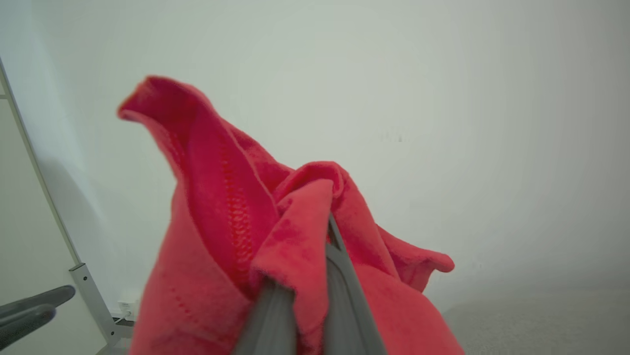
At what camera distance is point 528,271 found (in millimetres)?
551

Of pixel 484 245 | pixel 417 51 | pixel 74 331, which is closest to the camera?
pixel 417 51

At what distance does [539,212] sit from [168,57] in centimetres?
98.7

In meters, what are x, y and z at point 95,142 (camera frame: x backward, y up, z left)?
(-0.781, 0.182, 0.739)

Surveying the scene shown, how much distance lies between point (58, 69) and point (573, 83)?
139.7cm

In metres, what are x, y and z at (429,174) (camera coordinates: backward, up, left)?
(-0.550, 0.049, -0.265)

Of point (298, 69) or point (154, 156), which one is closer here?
point (298, 69)

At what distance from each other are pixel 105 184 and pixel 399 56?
95.7 centimetres

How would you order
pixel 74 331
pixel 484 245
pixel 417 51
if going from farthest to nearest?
pixel 74 331, pixel 484 245, pixel 417 51

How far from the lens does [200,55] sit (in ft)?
1.999

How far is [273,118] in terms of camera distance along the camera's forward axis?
61.2 cm

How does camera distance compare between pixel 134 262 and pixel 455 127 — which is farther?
pixel 134 262

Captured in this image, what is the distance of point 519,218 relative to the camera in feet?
1.718

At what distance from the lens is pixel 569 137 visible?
45.3 centimetres

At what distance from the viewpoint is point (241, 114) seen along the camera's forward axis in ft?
2.073

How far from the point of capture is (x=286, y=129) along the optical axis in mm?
613

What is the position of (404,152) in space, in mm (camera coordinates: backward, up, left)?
(-552, 101, -207)

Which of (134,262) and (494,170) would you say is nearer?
(494,170)

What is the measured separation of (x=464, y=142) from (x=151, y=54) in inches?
32.72

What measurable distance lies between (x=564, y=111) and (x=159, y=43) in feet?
3.139

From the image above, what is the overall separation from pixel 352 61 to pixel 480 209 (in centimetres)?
44.2

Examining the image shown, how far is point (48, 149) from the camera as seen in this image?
727mm

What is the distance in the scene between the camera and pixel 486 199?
20.95 inches
